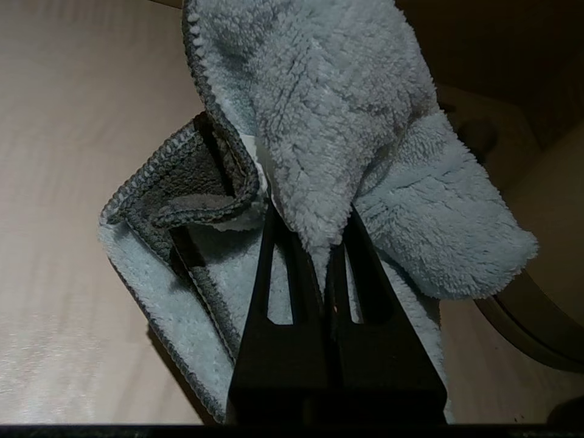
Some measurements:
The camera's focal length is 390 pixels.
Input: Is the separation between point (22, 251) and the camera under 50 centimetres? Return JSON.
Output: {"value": true}
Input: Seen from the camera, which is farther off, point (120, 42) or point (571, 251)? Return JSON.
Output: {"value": "point (120, 42)"}
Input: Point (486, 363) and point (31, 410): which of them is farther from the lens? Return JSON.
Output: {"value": "point (486, 363)"}
